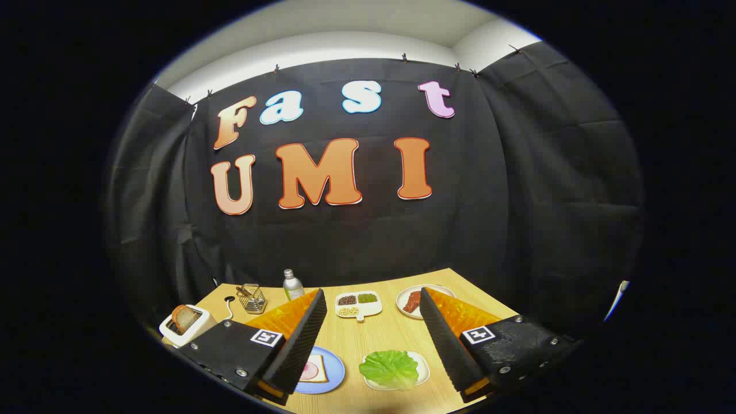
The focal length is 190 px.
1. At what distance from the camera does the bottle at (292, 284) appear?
49.7 cm
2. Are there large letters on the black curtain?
Yes, there are
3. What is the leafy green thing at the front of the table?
Lettuce
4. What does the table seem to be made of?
Light-colored wood
